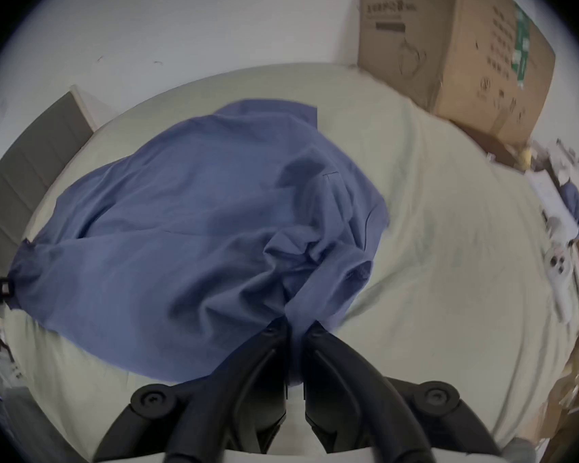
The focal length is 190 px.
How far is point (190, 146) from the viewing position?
0.726ft

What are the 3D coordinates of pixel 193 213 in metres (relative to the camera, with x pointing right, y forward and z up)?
(-0.091, 0.170, 0.017)

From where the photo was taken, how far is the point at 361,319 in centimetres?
12.1

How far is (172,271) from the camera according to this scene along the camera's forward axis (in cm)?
14.0

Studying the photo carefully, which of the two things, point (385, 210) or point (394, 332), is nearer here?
point (394, 332)

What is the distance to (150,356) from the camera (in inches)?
4.16

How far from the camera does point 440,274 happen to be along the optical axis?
132 millimetres

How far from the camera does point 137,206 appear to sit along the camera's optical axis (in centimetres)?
18.2

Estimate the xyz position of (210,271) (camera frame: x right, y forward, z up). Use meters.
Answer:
(-0.059, 0.135, -0.029)

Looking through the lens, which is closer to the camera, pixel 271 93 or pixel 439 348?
pixel 439 348

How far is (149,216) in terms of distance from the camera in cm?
17.3

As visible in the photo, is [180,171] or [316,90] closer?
[180,171]

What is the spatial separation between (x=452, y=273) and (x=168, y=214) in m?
0.279

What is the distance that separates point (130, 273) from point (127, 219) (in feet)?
0.236

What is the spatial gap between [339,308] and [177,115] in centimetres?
51.8

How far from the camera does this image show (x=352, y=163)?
0.173 meters

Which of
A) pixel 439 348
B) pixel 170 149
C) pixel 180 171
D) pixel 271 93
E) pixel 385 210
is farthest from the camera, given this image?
pixel 271 93

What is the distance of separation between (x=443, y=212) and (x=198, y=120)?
1.056 ft

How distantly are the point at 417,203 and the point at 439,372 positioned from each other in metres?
0.160

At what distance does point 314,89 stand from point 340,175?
0.361m

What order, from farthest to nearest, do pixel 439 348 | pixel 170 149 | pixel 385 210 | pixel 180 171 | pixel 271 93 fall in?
1. pixel 271 93
2. pixel 170 149
3. pixel 180 171
4. pixel 385 210
5. pixel 439 348

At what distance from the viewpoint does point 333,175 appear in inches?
6.00

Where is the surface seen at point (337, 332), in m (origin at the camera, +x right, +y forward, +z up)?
(0.033, 0.118, -0.069)
